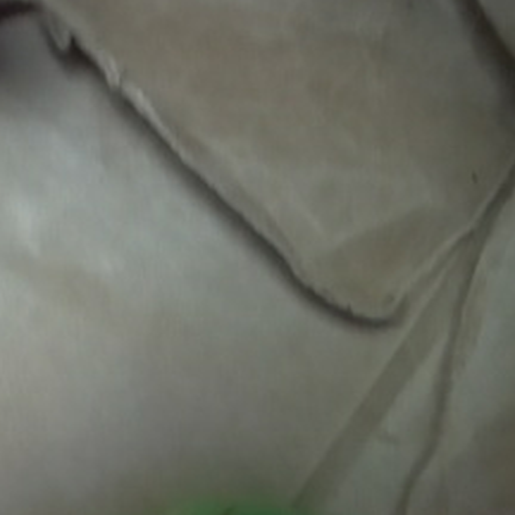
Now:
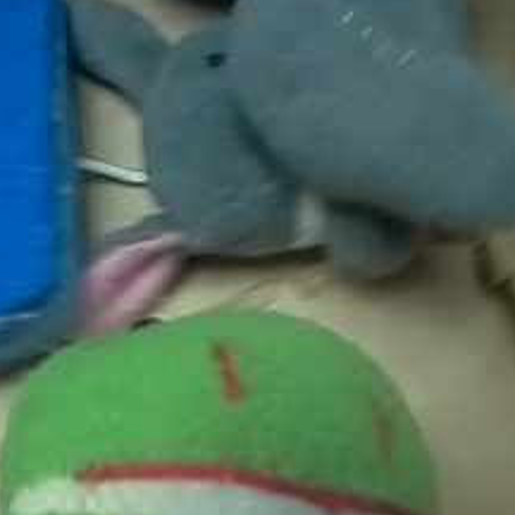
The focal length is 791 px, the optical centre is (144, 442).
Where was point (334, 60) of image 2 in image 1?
out of view
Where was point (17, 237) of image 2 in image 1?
out of view
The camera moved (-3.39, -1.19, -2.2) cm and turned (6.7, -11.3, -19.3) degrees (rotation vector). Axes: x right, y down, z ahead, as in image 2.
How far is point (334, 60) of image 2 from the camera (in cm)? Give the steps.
Same point in image 1: out of view, so can't triangulate
Depth by eye ≈ 9.9 cm
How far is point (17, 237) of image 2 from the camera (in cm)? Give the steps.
Same point in image 1: out of view, so can't triangulate
Depth by eye ≈ 11.4 cm
